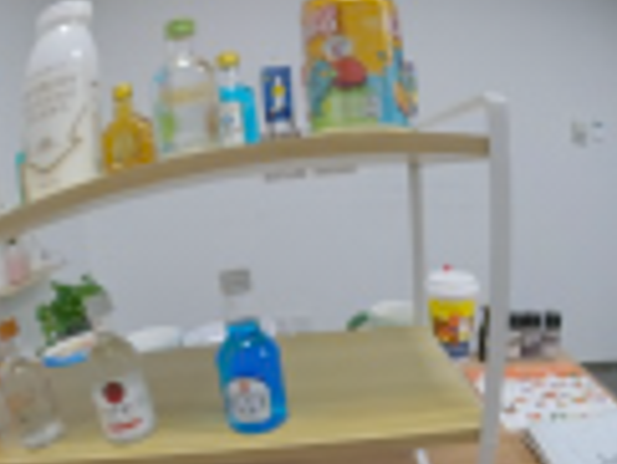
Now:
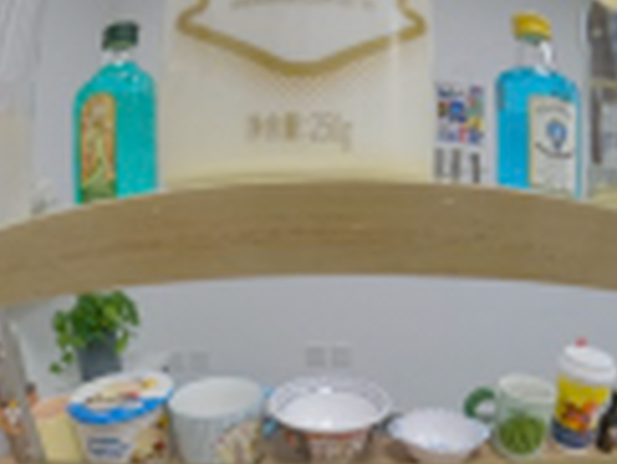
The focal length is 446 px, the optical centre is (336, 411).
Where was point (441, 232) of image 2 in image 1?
[61, 200]
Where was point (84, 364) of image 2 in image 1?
hidden
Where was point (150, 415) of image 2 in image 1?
hidden
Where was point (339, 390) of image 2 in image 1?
hidden
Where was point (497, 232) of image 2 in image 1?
[71, 196]
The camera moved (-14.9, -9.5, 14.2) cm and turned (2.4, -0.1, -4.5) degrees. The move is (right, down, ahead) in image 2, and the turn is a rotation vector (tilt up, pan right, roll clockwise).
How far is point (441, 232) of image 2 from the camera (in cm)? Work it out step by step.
Same point in image 1: (61, 200)
Lens distortion: too large to triangulate
Depth by eye ≈ 4.7 cm
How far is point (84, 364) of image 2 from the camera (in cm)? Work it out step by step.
Same point in image 1: hidden, so can't triangulate
Depth by eye ≈ 121.2 cm
